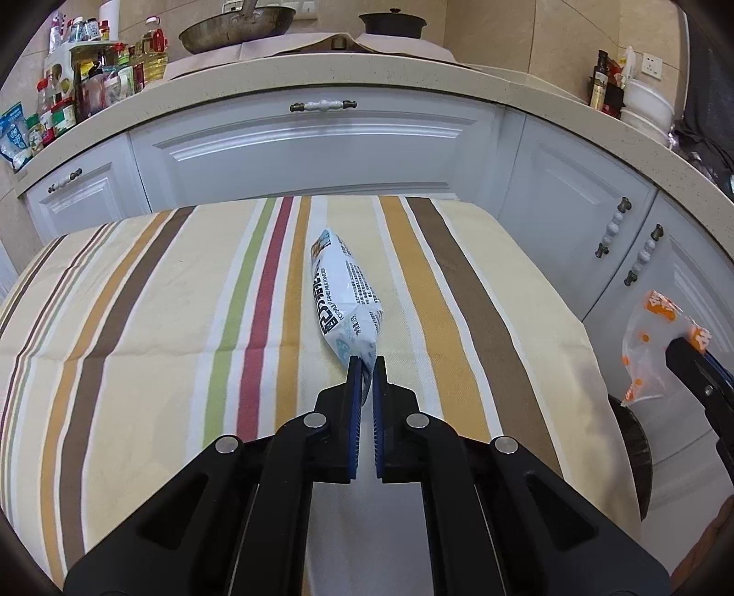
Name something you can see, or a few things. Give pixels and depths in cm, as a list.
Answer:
- white-and-blue powder sachet [345,296]: 15.1 cm
- striped tablecloth [138,321]: 16.3 cm

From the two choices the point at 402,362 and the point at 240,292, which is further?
the point at 240,292

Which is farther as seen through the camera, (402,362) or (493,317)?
(493,317)

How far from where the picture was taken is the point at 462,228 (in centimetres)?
26.8

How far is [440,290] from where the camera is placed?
0.202 metres

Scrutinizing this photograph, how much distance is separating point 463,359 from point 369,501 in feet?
0.319

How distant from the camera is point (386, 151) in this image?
517 mm

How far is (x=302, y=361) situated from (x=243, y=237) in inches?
5.83

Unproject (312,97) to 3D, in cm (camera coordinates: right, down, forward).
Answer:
(-9.7, -34.8, 40.0)

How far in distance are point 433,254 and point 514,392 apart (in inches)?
5.17

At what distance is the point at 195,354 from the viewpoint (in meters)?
0.150

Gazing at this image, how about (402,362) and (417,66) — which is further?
(417,66)

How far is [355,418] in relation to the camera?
0.084 meters

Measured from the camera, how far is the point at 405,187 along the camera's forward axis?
591 mm

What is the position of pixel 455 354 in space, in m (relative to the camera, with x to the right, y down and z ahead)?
(0.053, 0.035, 0.162)

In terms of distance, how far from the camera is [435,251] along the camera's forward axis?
0.236 metres

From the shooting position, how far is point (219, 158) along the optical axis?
429mm

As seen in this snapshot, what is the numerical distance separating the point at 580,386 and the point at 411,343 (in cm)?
12.2
